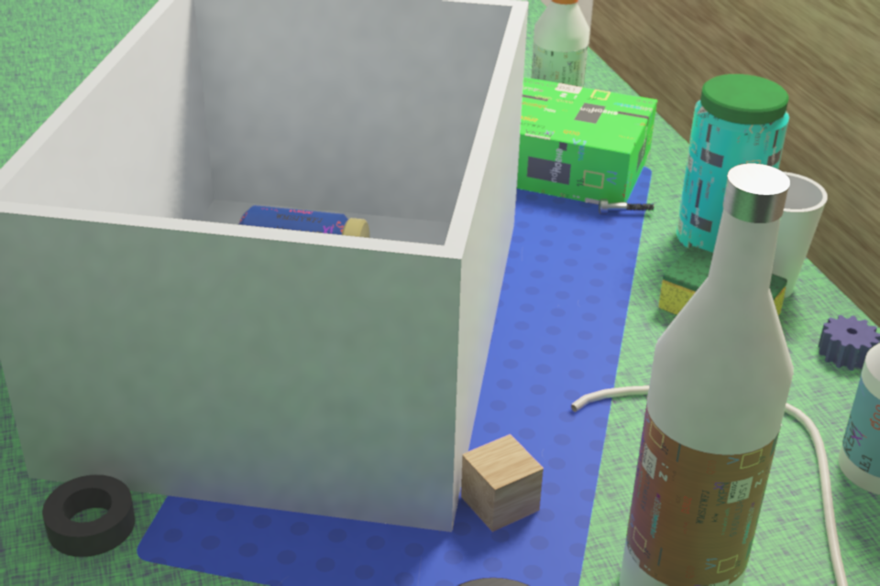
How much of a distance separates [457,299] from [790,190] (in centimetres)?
45.4

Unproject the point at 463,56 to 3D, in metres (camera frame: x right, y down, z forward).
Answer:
(0.020, -0.203, 1.035)

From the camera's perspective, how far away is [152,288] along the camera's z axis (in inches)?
28.83

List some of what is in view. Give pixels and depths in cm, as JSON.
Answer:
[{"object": "gear", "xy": [847, 341], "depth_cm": 95.8}, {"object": "bolt", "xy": [623, 207], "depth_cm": 114.9}]

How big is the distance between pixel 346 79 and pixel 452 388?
0.42 meters

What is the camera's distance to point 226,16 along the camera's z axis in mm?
1047

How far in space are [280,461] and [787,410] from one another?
389 millimetres

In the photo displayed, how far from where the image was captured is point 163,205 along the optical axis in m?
1.02

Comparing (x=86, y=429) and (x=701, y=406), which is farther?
(x=86, y=429)

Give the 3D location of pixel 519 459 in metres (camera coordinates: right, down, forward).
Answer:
(0.054, 0.112, 0.813)

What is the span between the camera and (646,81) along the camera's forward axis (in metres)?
1.78

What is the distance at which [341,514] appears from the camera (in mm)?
818

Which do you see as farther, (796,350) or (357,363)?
(796,350)

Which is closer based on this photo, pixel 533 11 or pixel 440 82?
pixel 440 82

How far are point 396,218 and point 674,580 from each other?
1.687 ft

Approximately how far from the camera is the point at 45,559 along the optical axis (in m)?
0.78

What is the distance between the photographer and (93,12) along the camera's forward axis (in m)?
1.54

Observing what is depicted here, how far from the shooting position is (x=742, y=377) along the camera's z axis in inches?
25.00
